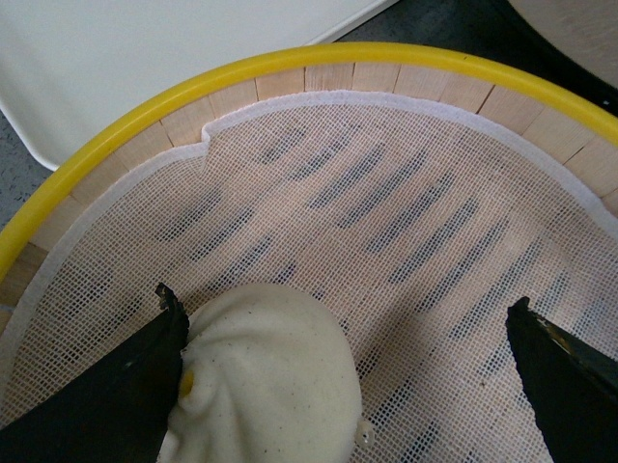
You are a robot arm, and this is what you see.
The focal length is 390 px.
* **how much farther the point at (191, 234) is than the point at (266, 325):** 4.7 centimetres
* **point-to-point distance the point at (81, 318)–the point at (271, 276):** 6.0 centimetres
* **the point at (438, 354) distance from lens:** 12.1 centimetres
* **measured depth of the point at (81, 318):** 11.7 centimetres
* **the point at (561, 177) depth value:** 13.2 centimetres
